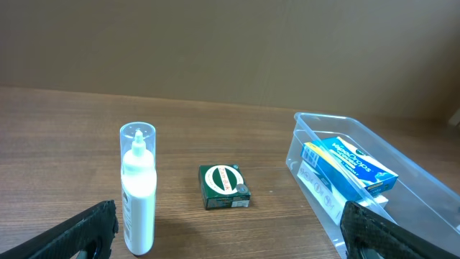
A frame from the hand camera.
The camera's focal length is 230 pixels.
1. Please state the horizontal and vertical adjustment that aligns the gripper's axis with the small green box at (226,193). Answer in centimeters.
0.7 left and 14.2 down
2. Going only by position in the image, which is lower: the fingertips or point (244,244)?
Point (244,244)
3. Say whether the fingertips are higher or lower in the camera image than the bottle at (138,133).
Lower
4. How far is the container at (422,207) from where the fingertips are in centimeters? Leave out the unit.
33.6
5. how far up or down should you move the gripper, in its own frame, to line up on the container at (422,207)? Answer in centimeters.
15.4 down
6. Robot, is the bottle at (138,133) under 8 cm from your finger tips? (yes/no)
No
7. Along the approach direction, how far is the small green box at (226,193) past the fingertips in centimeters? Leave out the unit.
17.4
